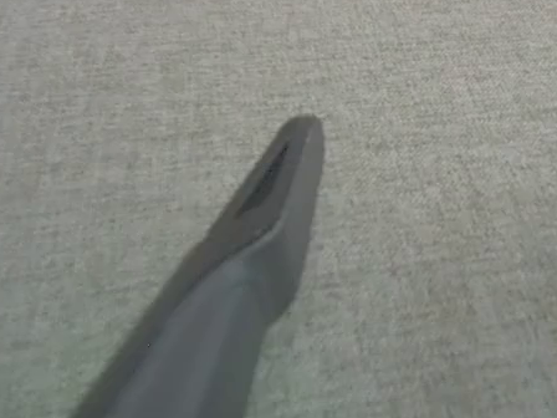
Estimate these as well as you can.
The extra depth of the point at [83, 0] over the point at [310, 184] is 6.4cm.
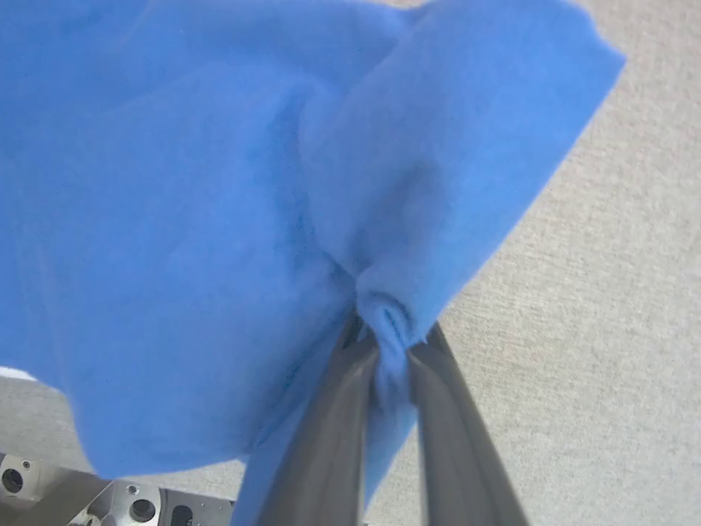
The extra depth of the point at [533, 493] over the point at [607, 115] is 2.6cm.
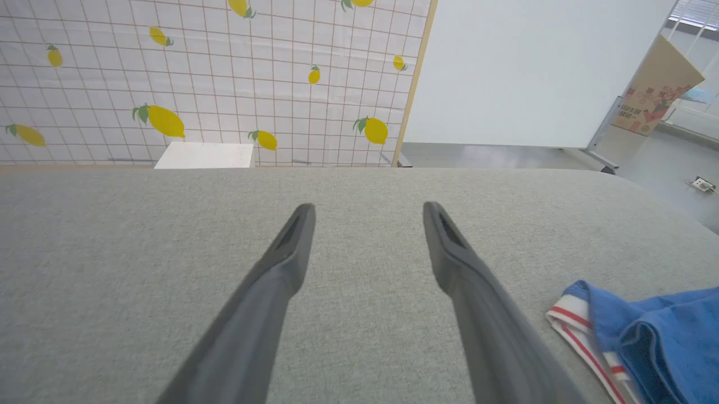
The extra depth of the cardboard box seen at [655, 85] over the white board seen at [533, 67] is 82.3cm.
